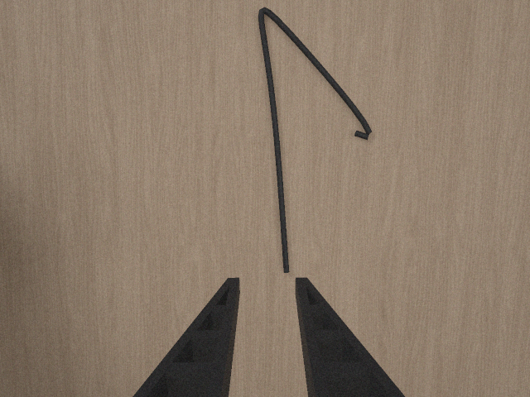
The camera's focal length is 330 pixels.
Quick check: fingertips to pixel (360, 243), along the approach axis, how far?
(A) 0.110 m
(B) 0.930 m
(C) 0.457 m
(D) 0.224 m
(D) 0.224 m

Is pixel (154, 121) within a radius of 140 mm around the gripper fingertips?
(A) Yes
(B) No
(B) No

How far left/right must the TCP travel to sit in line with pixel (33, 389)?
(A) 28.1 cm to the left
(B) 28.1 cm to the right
(A) 28.1 cm to the left

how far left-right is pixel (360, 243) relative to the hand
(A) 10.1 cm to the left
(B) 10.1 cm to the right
(B) 10.1 cm to the right

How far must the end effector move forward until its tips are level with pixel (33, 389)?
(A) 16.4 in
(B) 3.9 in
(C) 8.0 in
(C) 8.0 in

